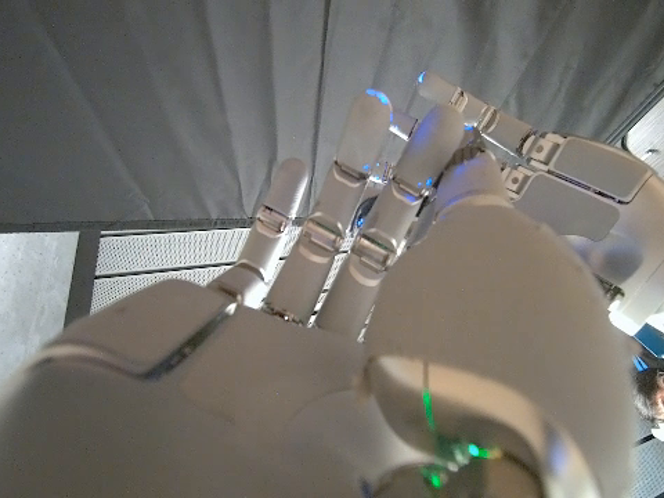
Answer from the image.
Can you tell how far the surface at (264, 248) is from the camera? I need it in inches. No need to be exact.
Somewhere near 5 inches.
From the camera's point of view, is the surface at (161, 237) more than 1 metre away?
yep
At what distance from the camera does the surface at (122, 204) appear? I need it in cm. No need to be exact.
About 70 centimetres.
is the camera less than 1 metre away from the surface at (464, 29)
yep
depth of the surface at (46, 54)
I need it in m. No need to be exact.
I'd estimate 0.46 metres.
